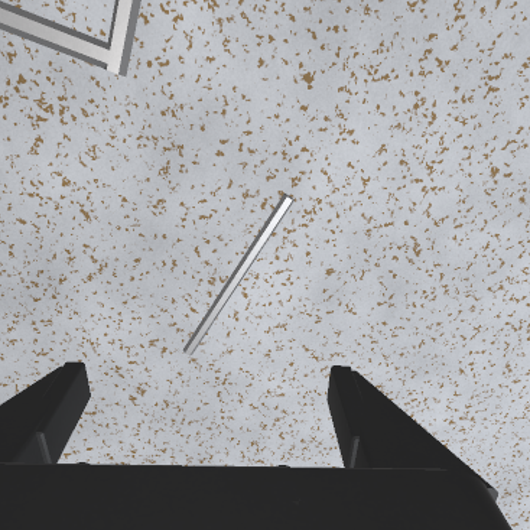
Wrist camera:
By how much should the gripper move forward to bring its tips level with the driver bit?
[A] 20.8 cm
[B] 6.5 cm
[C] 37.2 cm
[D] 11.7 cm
[B] 6.5 cm

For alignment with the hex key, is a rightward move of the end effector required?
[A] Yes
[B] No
[B] No

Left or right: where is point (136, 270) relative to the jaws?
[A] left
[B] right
[A] left

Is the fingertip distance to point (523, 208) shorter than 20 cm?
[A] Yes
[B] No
[A] Yes

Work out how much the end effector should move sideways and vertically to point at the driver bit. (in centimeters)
right by 0.8 cm; up by 0.8 cm

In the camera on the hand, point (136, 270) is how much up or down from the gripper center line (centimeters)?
up by 0.7 cm

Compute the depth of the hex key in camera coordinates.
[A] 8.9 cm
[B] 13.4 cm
[B] 13.4 cm

